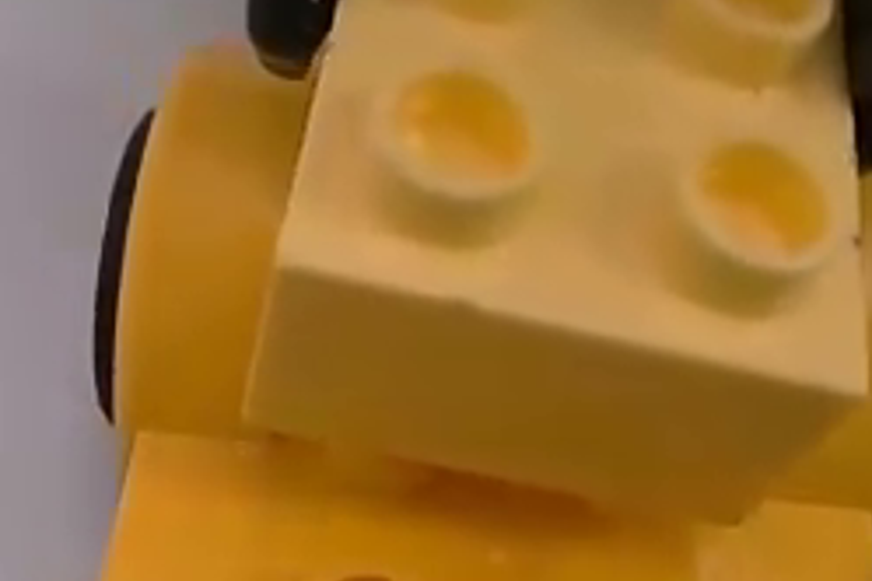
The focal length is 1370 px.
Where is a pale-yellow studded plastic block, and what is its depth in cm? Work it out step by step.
Pixel: (565, 260)
Endpoints: (307, 123), (851, 243)
Size in the image = sqrt((851 - 307)**2 + (243 - 123)**2) = 557 px
Actual size ~ 3.2 cm
Distance from the camera = focal length * actual size / size in the image = 1370 * 3.2 / 557 = 7.9 cm
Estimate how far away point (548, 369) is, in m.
0.078
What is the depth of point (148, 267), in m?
0.096
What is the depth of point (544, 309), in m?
0.075
